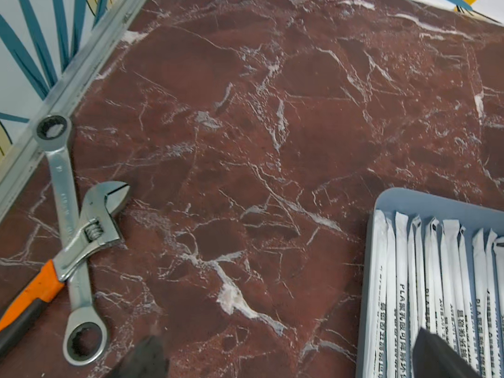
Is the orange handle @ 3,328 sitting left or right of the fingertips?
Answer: Left.
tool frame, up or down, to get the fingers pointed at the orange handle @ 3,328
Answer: Down.
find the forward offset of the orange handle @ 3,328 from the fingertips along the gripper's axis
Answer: Roughly 4.0 in.
